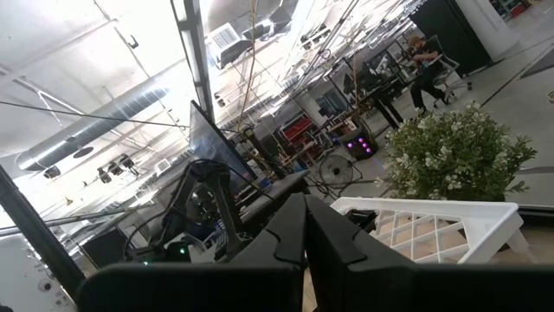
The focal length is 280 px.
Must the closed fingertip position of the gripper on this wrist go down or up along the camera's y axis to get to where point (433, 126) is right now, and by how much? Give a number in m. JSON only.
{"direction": "up", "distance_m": 0.062}

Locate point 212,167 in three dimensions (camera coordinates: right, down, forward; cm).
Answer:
(-19.1, 2.9, 82.8)

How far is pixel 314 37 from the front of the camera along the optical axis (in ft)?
13.907

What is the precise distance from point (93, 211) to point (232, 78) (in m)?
2.771

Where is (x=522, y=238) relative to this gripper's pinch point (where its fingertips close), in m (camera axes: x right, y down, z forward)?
(0.190, 0.048, 0.118)

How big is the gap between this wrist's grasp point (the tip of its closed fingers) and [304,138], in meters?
4.176

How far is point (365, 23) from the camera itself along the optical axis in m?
4.212

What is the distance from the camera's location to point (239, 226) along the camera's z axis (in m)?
0.792

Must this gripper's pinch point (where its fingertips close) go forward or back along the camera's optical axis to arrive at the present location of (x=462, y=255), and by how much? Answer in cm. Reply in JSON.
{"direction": "forward", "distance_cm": 11.2}

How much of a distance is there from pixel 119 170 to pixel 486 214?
181.36 inches

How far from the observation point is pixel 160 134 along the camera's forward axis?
4.132 meters

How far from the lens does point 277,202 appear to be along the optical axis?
4.106 ft

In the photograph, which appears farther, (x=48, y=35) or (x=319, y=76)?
(x=319, y=76)

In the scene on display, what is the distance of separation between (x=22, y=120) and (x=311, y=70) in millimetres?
3543

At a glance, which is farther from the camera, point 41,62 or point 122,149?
point 122,149

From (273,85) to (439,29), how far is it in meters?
2.660

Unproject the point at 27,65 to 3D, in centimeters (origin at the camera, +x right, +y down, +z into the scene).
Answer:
(-214.3, -79.1, 238.4)

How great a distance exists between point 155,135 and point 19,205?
12.203ft

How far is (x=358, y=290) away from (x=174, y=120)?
4407 mm

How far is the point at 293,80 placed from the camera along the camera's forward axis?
4310 mm

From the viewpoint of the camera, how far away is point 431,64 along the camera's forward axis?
4.082 metres

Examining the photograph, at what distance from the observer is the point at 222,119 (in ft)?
13.914

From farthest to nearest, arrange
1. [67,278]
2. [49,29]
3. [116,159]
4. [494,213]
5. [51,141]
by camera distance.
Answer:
1. [116,159]
2. [51,141]
3. [49,29]
4. [67,278]
5. [494,213]

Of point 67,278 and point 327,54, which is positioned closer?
point 67,278

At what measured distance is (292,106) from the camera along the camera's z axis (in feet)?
14.113

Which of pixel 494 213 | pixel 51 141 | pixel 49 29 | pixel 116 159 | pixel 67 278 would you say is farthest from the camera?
pixel 116 159

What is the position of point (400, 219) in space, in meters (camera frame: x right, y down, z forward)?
(0.155, 0.078, 0.351)
